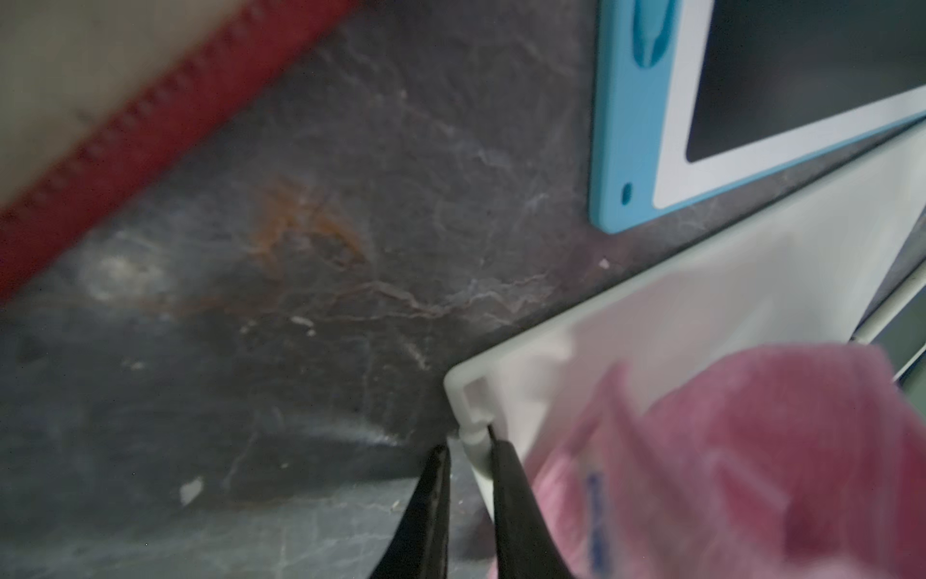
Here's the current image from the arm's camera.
What direction, left or right, puts the gripper in line with the tablet?
right
39 mm forward along the gripper axis — would that still leave it short of the tablet?
nope
